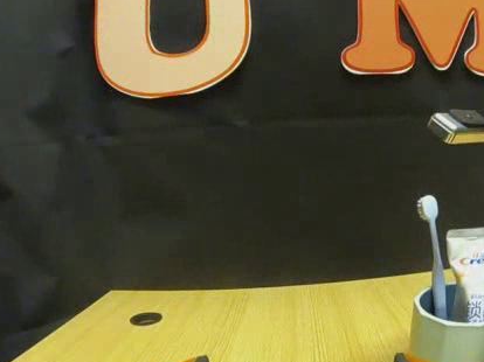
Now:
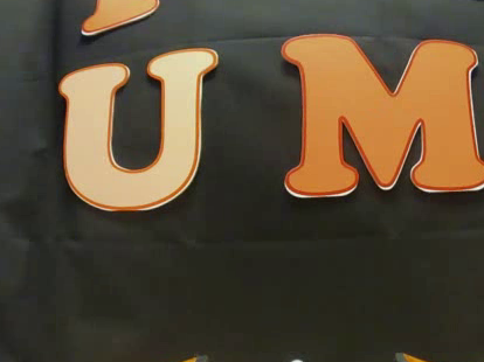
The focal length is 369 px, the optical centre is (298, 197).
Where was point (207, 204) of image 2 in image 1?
[259, 84]
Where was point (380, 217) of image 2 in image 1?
[436, 97]
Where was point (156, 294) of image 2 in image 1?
[206, 184]
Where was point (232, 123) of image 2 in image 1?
[283, 3]
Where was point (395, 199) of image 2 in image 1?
[449, 81]
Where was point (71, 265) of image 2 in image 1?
[111, 163]
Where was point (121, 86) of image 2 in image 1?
out of view
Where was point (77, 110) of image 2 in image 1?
[108, 3]
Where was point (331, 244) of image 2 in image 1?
[389, 125]
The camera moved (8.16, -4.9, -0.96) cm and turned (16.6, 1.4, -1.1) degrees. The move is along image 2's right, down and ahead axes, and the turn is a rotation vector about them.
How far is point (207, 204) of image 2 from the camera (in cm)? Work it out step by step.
Same point in image 1: (259, 84)
Lens distortion: too large to triangulate
Estimated depth ≈ 61.2 cm
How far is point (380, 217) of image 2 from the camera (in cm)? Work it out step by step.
Same point in image 1: (436, 97)
Lens distortion: too large to triangulate
Estimated depth ≈ 62.6 cm
